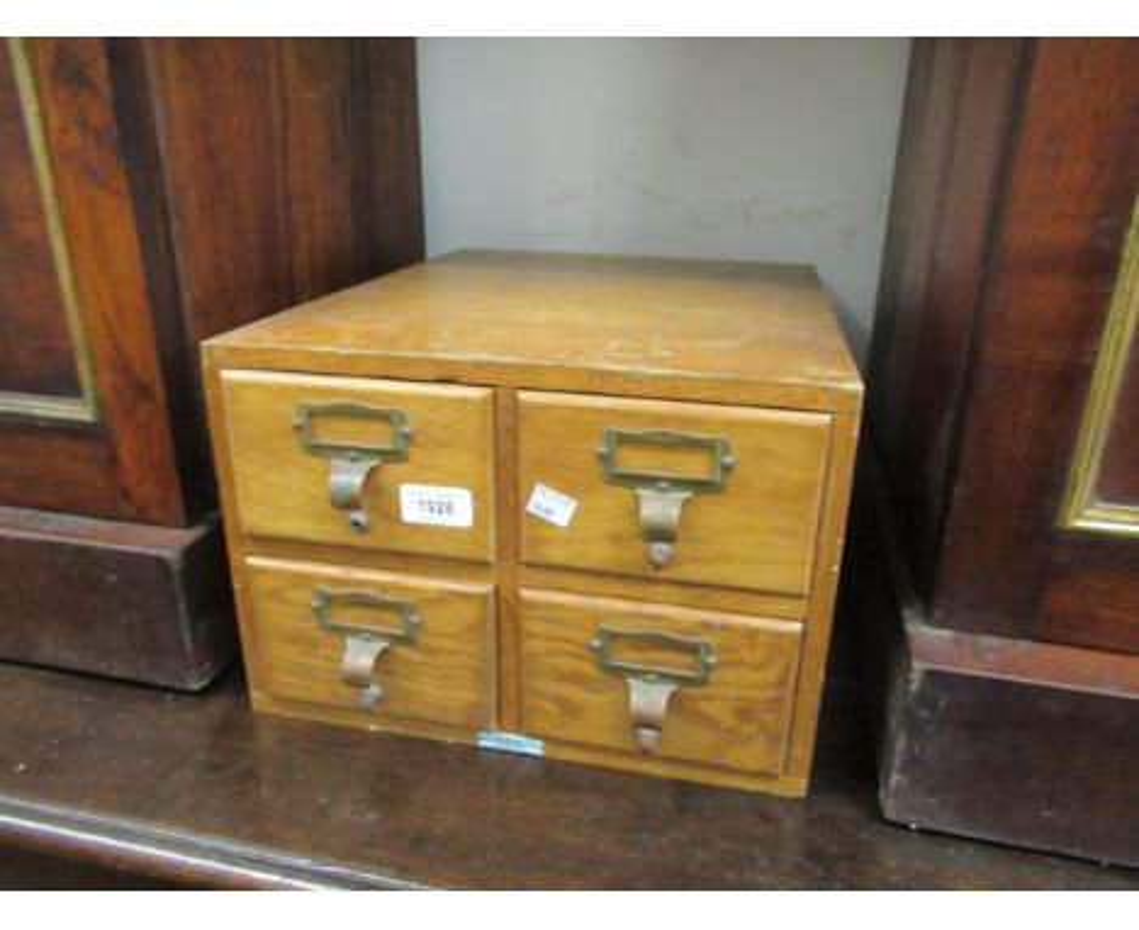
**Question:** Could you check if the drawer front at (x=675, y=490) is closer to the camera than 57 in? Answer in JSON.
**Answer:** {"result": true}

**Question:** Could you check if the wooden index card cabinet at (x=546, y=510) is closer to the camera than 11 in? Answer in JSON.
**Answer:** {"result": false}

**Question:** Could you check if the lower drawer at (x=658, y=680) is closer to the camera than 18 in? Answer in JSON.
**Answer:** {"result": false}

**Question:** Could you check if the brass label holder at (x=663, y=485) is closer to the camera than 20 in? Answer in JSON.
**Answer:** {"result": false}

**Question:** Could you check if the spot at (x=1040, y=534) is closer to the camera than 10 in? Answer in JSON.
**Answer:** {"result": false}

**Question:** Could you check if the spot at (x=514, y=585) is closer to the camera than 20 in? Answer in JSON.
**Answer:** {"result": false}

